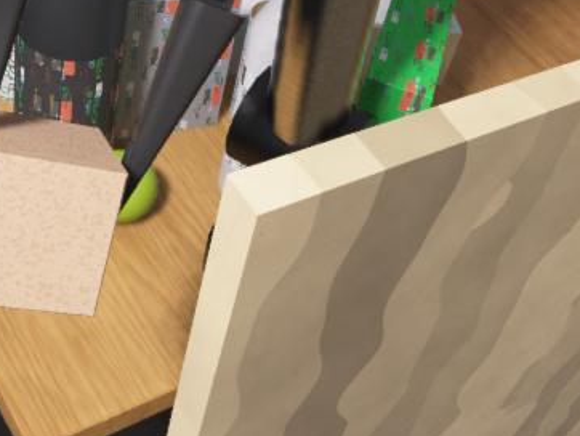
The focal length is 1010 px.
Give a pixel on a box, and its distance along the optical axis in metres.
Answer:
(40,217), 0.388 metres

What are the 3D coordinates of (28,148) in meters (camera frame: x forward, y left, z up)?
(0.392, 0.100, 0.027)

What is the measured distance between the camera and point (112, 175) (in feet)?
1.284

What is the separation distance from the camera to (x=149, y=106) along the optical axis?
0.420 meters

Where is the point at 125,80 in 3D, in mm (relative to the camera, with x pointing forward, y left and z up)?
(920, 148, 124)

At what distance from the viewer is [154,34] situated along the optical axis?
0.891 m

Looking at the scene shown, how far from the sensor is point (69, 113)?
2.768ft

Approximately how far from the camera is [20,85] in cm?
84.4

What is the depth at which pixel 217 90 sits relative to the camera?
3.207ft

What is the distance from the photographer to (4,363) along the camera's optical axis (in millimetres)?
793

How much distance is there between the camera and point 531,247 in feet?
1.666

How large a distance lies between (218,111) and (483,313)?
1.699ft

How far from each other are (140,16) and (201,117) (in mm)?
154
